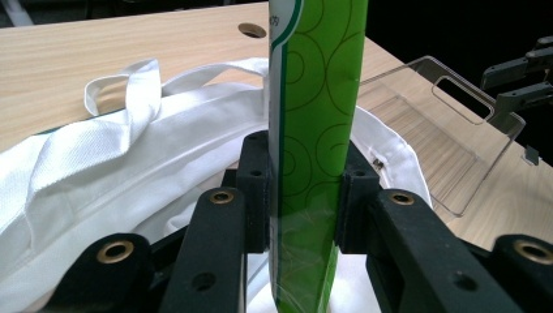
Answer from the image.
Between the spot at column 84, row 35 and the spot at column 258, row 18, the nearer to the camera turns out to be the spot at column 84, row 35.
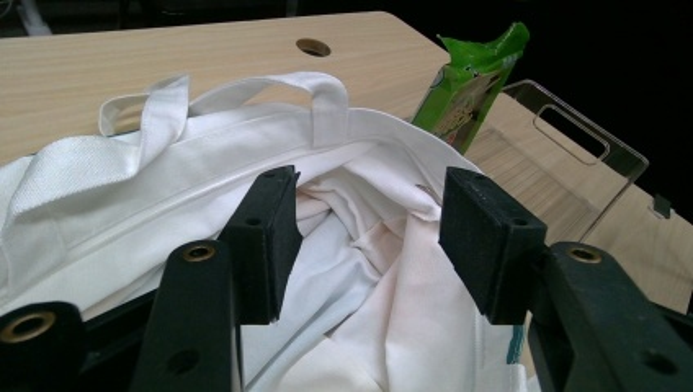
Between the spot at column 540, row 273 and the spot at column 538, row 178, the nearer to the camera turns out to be the spot at column 540, row 273.
